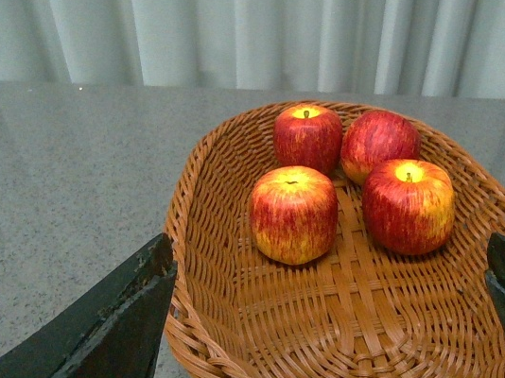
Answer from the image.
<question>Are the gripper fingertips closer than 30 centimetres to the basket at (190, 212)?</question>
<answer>yes</answer>
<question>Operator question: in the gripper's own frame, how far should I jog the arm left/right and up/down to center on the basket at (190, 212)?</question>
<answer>left 7.6 centimetres, then down 9.0 centimetres</answer>
